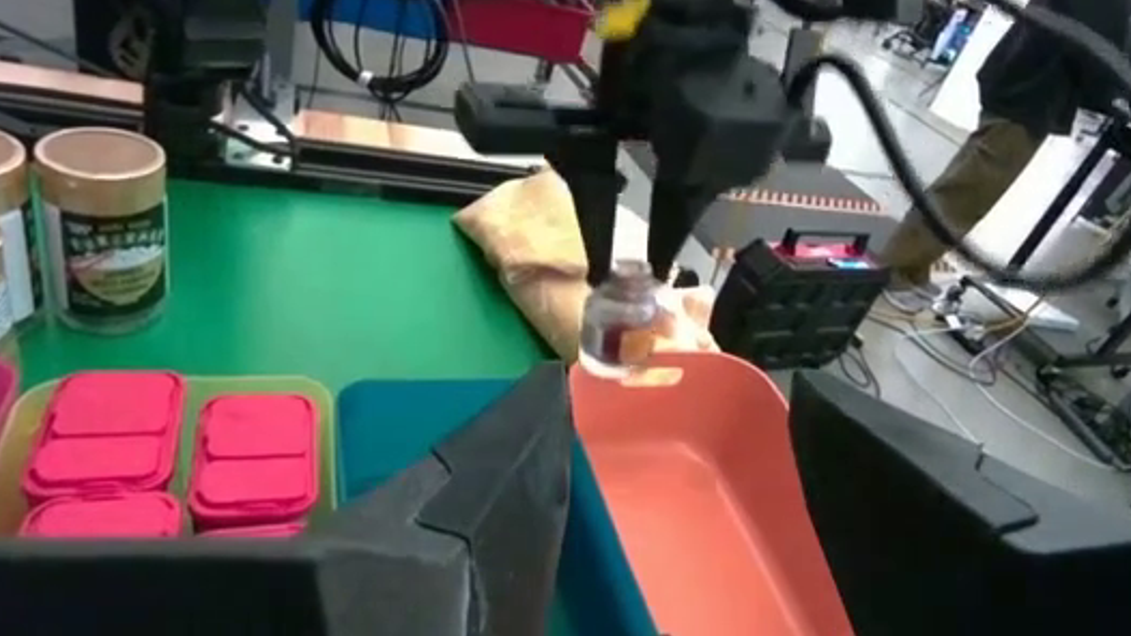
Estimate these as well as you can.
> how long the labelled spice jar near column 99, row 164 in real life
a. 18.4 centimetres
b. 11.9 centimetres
b.
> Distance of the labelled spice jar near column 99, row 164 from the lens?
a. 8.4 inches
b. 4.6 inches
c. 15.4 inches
c.
